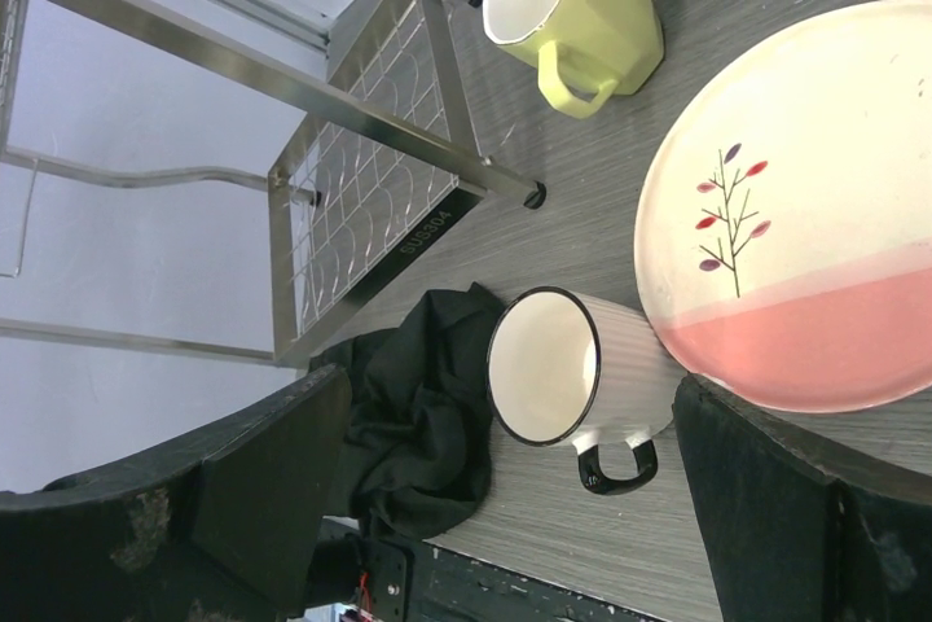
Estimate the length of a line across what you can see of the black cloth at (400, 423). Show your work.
Real span ≈ 18.1 cm
Edges: (392, 531), (409, 314)
Apparent span = √((409 − 392)² + (531 − 314)²) = 218 px
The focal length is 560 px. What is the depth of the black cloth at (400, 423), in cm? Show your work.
Distance = focal length × real span / apparent span = 560 × 18.1 / 218 = 46.5 cm
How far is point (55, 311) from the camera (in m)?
0.671
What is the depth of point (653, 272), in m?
0.345
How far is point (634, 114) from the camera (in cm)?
40.9
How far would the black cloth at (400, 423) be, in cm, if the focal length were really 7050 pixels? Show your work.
Distance = focal length × real span / apparent span = 7050 × 18.1 / 218 = 585.3 cm
